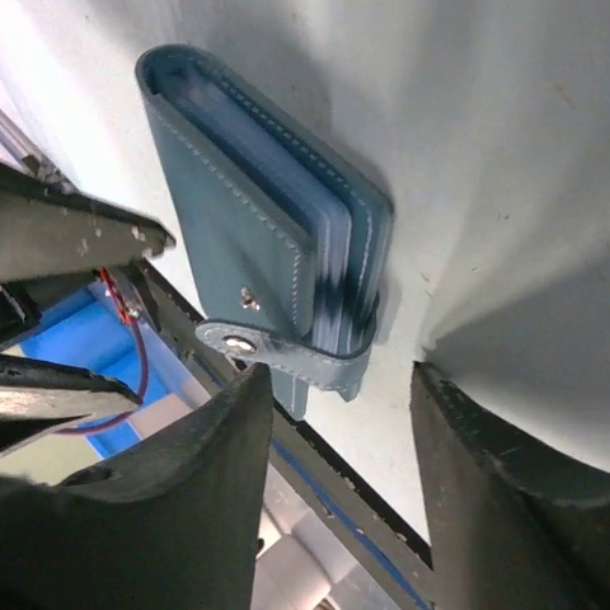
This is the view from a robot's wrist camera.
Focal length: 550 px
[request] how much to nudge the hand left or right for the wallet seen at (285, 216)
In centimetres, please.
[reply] Left 1.2 cm
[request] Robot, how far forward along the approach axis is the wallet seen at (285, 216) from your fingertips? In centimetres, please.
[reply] 0.7 cm
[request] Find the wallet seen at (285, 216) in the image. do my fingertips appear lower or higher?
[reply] Lower
